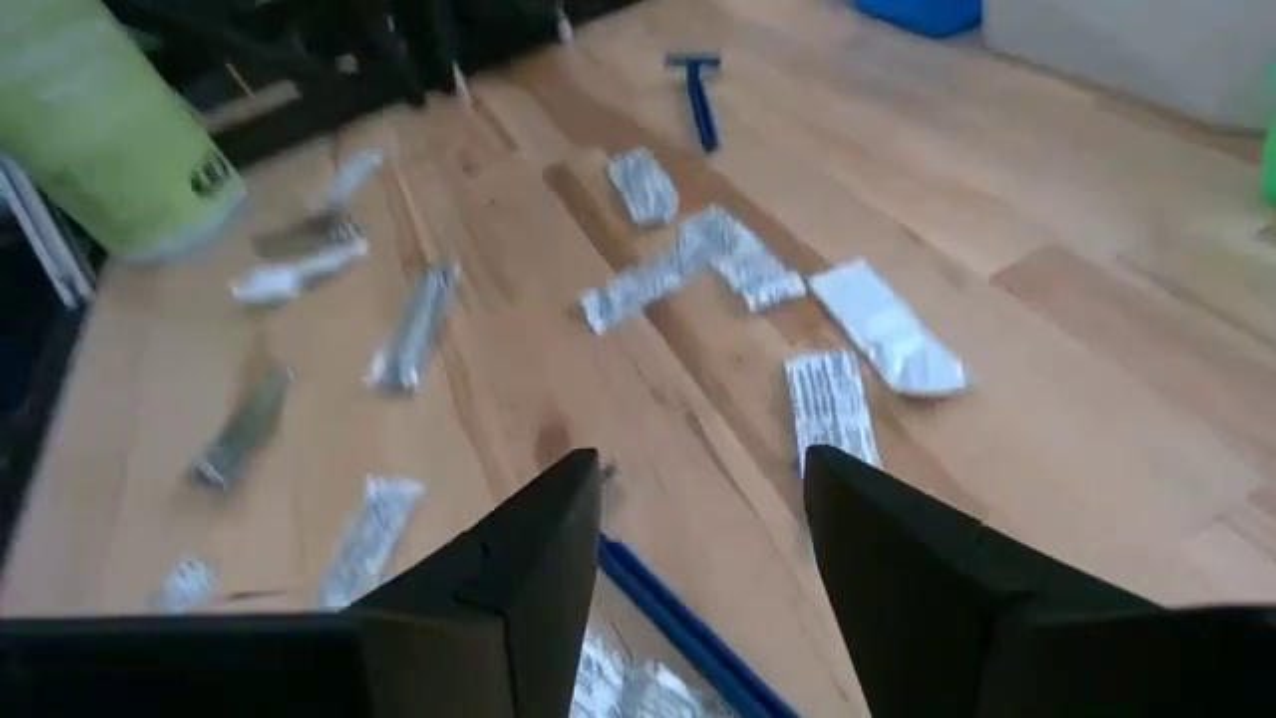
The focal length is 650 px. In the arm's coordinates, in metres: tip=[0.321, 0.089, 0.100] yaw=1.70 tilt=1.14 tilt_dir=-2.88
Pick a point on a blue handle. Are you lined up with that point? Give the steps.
Blue handle: at (676, 619)
Where the gripper would land if lowered straight down: (797, 683)
Error right in the picture ≈ -0.035 m
Error up in the picture ≈ 0.021 m
Picture right, in the arm's axes = (cos(yaw), sin(yaw)) = (cos(1.70), sin(1.70)) = (-0.129, 0.992)
Picture up, in the arm's axes = (-sin(yaw), cos(yaw)) = (-0.992, -0.129)
Move = error right · picture right + error up · picture up = -0.035 · (-0.129, 0.992) + 0.021 · (-0.992, -0.129) = (-0.016, -0.037) m
New position = tip + move = (0.321, 0.089) + (-0.016, -0.037) = (0.305, 0.052) m
Distance to move = √((-0.016)² + (-0.037)²) = 0.040 m
Lined up (within 0.02 m)? 0.040 ≥ 0.02, so no
